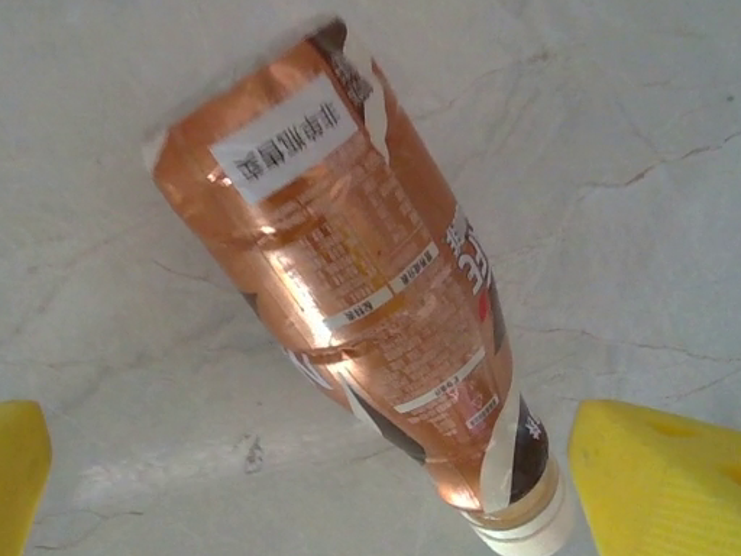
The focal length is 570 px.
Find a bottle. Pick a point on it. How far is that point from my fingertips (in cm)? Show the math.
Where the fingertips would meet: pixel (309, 431), depth ≈ 9.3 cm
Bottle: pixel (298, 170), depth ≈ 11.1 cm
Forward = object depth - fingertip depth = 11.1 - 9.3 = 1.8 cm
Right of the fingertips ≈ -0.2 cm
Down from the fingertips ≈ -4.4 cm
Straight-line distance = sqrt(forward^2 + right^2 + down^2) = sqrt(1.8^2 + (-0.2)^2 + (-4.4)^2) = 4.8 cm
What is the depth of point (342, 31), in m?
0.13
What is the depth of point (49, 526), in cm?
16.9
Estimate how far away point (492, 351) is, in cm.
14.0
